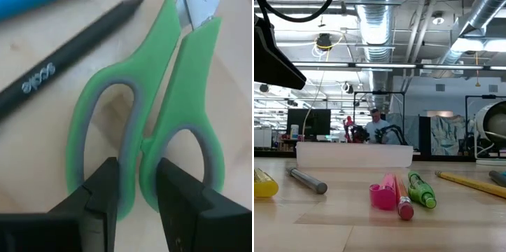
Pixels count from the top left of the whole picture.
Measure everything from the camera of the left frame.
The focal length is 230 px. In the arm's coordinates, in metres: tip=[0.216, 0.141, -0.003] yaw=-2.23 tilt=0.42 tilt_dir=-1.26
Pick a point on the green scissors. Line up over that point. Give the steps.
Green scissors: pixel (180, 99)
Going straight down, the gripper lands at: (135, 166)
Gap right in the image ≈ 0.015 m
Gap up in the image ≈ 0.030 m
Image right, in the arm's axes = (cos(yaw), sin(yaw)) = (cos(-2.23), sin(-2.23)) = (-0.612, -0.790)
Image up, in the arm's axes = (-sin(yaw), cos(yaw)) = (0.790, -0.612)
Move = gap right · image right + gap up · image up = 0.015 · (-0.612, -0.790) + 0.030 · (0.790, -0.612) = (0.015, -0.030) m
Goal = tip + move = (0.216, 0.141) + (0.015, -0.030) = (0.231, 0.111) m
Distance to move = √(0.015² + (-0.030)²) = 0.034 m
Already lined up (within 0.02 m)? 0.034 ≥ 0.02, so no
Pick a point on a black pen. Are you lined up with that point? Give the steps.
Black pen: pixel (22, 94)
Going straight down, the gripper lands at: (135, 166)
Gap right in the image ≈ -0.052 m
Gap up in the image ≈ 0.034 m
Image right, in the arm's axes = (cos(yaw), sin(yaw)) = (cos(-2.23), sin(-2.23)) = (-0.612, -0.790)
Image up, in the arm's axes = (-sin(yaw), cos(yaw)) = (0.790, -0.612)
Move = gap right · image right + gap up · image up = -0.052 · (-0.612, -0.790) + 0.034 · (0.790, -0.612) = (0.059, 0.020) m
Goal = tip + move = (0.216, 0.141) + (0.059, 0.020) = (0.275, 0.161) m
Distance to move = √(0.059² + 0.020²) = 0.062 m
Lined up (within 0.02 m)? 0.062 ≥ 0.02, so no
